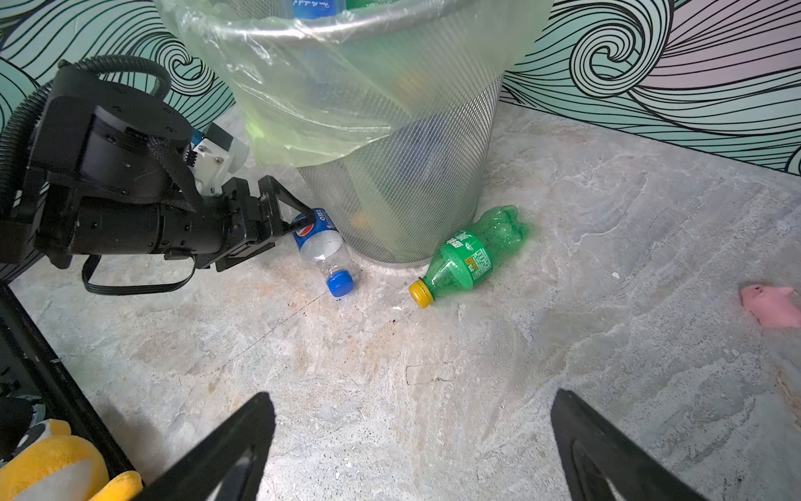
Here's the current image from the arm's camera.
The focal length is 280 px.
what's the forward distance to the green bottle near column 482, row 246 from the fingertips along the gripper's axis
22.3 cm

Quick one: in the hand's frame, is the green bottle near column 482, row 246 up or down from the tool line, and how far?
5.6 cm down

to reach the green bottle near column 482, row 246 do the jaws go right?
Yes

